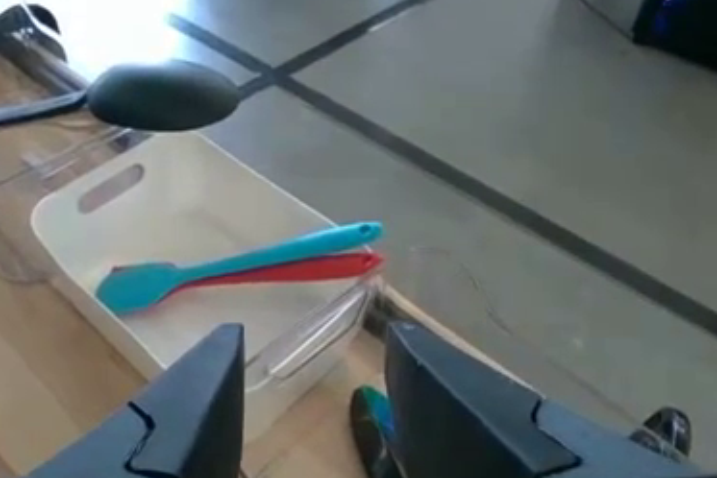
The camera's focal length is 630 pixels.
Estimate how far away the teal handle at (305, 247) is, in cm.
41.7
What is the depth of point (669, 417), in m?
0.361
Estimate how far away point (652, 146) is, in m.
1.941
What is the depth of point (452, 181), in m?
1.827
